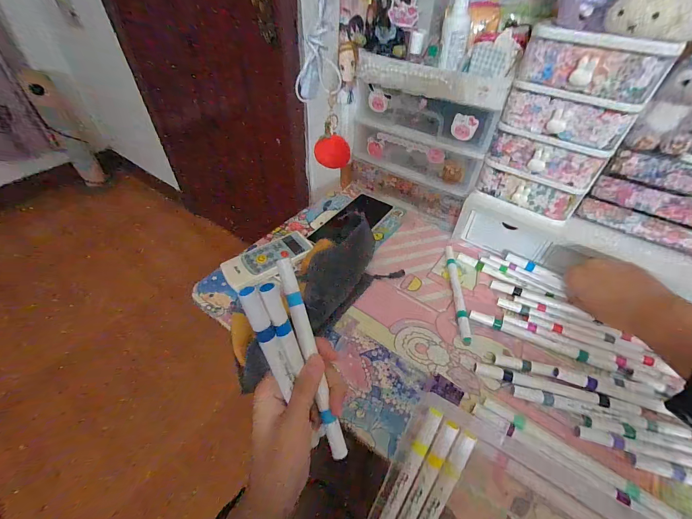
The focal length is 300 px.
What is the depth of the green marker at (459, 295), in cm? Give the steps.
Opposite edges: (447, 245), (467, 345)
Actual size across the view ≈ 14.2 cm
Size in pixels = sqrt((467 - 447)^2 + (345 - 245)^2) = 102 px
Depth = focal length * actual size / size in pixels = 300 * 14.2 / 102 = 41.8 cm
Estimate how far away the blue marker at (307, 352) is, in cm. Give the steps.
Opposite edges: (282, 260), (341, 459)
Actual size across the view ≈ 16.8 cm
Size in pixels = sqrt((341 - 282)^2 + (459 - 260)^2) = 208 px
Depth = focal length * actual size / size in pixels = 300 * 16.8 / 208 = 24.2 cm
